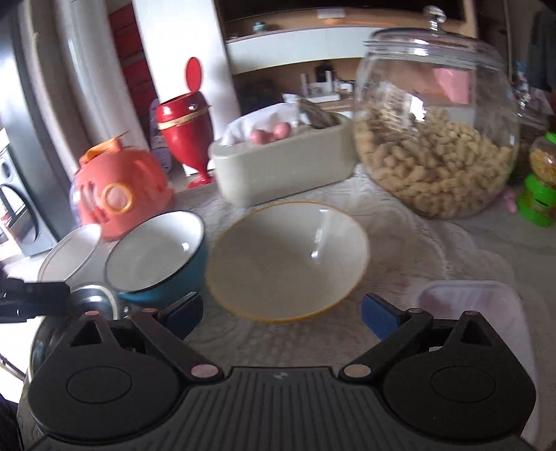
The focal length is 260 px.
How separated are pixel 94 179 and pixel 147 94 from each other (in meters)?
1.485

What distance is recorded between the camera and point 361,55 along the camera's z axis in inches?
47.39

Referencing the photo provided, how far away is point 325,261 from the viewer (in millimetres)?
272

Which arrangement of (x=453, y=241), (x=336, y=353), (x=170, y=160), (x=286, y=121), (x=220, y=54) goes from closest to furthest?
1. (x=336, y=353)
2. (x=453, y=241)
3. (x=286, y=121)
4. (x=220, y=54)
5. (x=170, y=160)

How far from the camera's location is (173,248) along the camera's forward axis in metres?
0.325

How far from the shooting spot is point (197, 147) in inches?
44.84

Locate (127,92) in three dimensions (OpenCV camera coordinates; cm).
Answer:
(-95.8, -88.5, 122.5)

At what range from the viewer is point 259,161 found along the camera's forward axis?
373 millimetres

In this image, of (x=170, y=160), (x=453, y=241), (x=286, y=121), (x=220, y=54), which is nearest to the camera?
(x=453, y=241)

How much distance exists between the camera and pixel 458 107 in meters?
0.237

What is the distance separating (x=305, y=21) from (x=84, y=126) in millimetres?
1484

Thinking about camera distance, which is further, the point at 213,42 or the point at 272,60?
the point at 272,60

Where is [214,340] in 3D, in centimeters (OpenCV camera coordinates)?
(-7.0, 11.2, 25.0)

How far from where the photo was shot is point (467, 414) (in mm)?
34

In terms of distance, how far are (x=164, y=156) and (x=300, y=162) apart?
1.622 m

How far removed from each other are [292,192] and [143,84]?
5.393 ft

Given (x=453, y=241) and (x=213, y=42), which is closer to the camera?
(x=453, y=241)

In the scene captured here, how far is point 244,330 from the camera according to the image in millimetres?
254

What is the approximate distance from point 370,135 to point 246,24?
1403mm

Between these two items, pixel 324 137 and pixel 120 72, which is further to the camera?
pixel 120 72

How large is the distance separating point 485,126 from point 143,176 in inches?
20.47

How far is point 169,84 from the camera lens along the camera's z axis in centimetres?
118.9

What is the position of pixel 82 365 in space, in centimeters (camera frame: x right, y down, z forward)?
(-5.4, 3.5, 4.7)
